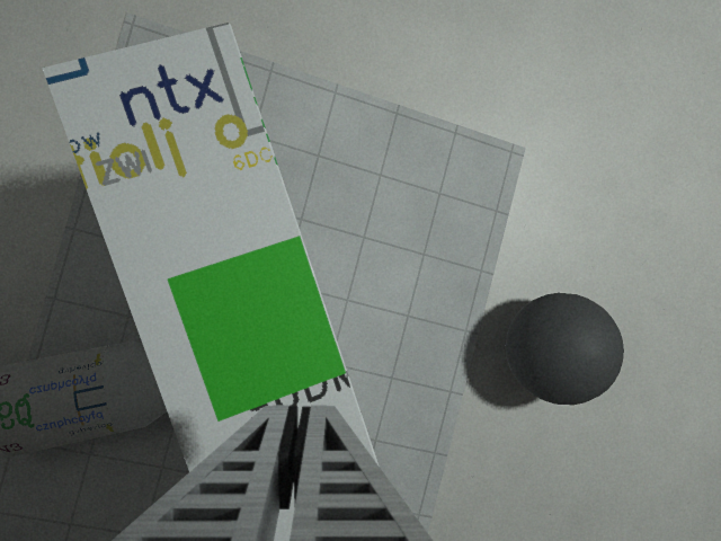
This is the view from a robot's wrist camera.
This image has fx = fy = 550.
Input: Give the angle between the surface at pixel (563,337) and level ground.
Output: 36 degrees
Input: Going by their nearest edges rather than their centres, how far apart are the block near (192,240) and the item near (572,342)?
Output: 4.3 inches
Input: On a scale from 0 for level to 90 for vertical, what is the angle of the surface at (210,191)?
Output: 0 degrees
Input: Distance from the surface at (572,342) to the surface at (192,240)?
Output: 9.0 inches
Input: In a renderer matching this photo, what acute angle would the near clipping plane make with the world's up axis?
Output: 78 degrees
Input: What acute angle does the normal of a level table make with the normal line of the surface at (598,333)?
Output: 24 degrees
